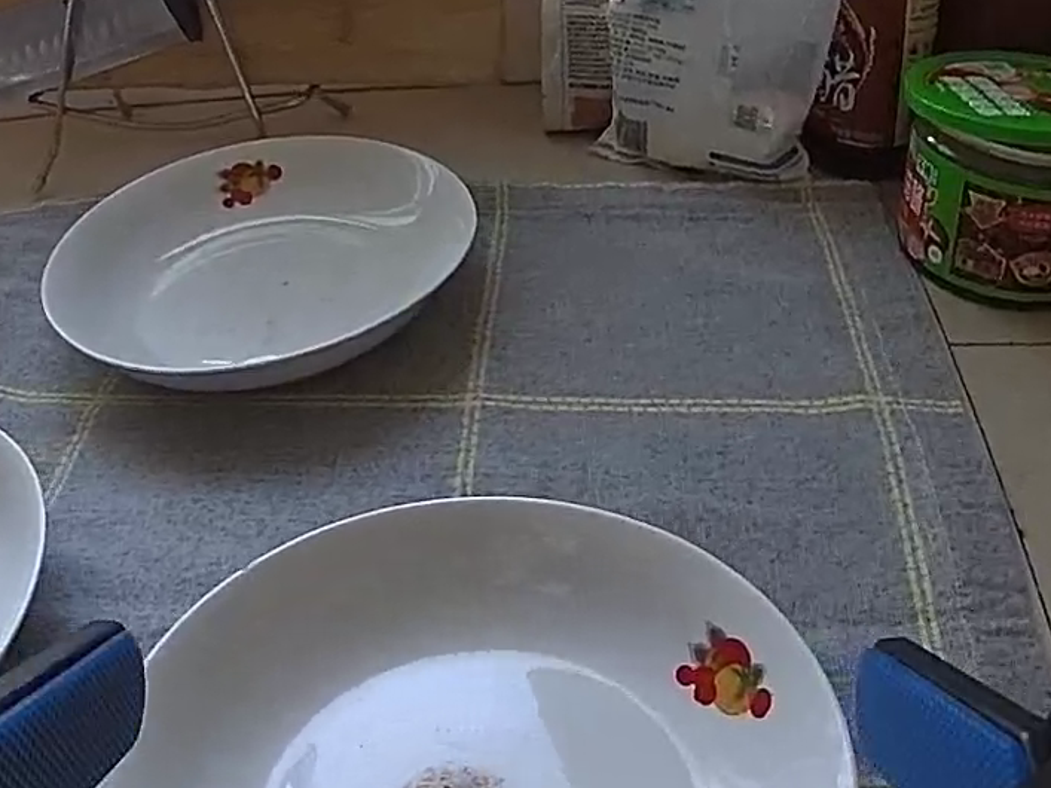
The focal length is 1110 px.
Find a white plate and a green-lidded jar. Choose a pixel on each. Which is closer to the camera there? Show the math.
White plate: at (247, 266), depth ~ 47.3 cm
Green-lidded jar: at (1024, 144), depth ~ 38.4 cm
Compare the depths: 38.4 < 47.3
Closer to the camera: green-lidded jar
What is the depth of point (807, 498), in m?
0.35
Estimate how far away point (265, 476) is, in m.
0.38
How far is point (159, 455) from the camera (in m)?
0.39
